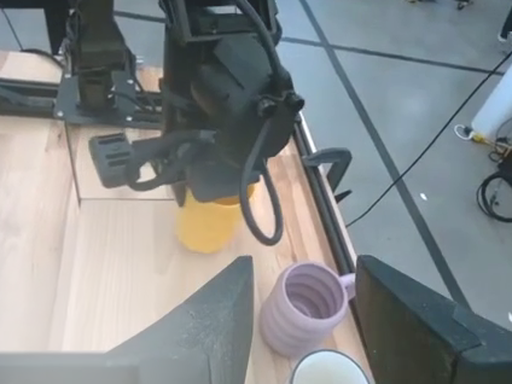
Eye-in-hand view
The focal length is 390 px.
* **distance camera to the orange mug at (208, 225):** 0.46 metres.
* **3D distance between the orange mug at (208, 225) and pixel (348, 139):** 1.92 metres.
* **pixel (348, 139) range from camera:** 2.25 metres.
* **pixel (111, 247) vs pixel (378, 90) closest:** Pixel (111, 247).
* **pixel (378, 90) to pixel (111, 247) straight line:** 2.55 metres.
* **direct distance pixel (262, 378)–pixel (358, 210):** 1.52 metres.
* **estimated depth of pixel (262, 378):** 0.47 metres.
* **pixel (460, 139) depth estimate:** 2.54 metres.
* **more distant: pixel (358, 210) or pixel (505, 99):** Pixel (505, 99).
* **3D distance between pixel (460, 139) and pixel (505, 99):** 0.35 metres.
